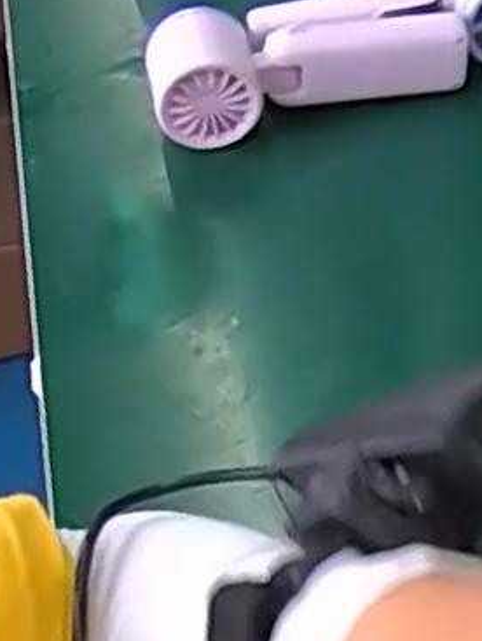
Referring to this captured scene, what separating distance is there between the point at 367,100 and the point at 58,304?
20.7 centimetres

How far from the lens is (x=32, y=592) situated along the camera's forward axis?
29.1 cm

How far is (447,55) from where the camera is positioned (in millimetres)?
598

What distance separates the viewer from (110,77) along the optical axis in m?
0.668

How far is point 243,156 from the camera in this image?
1.998 ft

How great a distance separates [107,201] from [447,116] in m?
0.192

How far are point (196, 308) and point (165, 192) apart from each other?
93 millimetres

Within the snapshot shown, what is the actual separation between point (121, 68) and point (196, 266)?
185 millimetres

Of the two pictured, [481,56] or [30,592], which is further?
[481,56]

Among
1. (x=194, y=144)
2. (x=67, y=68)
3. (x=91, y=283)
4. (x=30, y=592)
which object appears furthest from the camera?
(x=67, y=68)

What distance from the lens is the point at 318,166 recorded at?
602mm

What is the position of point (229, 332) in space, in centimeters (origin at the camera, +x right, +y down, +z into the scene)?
(-0.5, 0.5, 50.6)

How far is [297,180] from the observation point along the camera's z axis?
1.949 feet

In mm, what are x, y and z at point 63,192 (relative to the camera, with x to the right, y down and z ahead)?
(-91, -66, 599)

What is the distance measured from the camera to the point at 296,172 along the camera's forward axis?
0.598m

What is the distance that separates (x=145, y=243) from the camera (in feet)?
1.837

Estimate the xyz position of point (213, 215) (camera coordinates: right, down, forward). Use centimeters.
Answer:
(-1.3, -5.2, 57.0)

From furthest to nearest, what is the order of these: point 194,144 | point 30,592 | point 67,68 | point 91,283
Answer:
1. point 67,68
2. point 194,144
3. point 91,283
4. point 30,592

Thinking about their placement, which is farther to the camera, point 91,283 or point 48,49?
point 48,49

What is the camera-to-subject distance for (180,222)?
572 millimetres

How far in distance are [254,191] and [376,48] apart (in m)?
0.102

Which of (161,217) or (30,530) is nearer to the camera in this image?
(30,530)

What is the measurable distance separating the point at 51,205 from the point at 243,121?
0.107m
